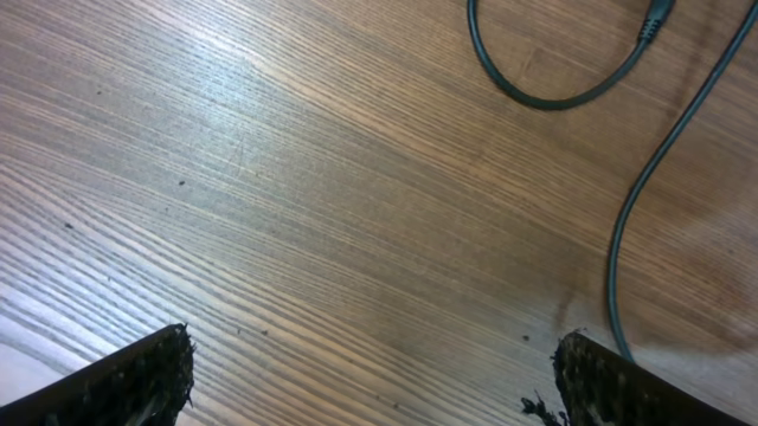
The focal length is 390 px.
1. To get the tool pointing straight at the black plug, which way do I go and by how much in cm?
18.3 centimeters right and 7.7 centimeters up
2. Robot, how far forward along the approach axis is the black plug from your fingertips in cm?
21.1 centimeters
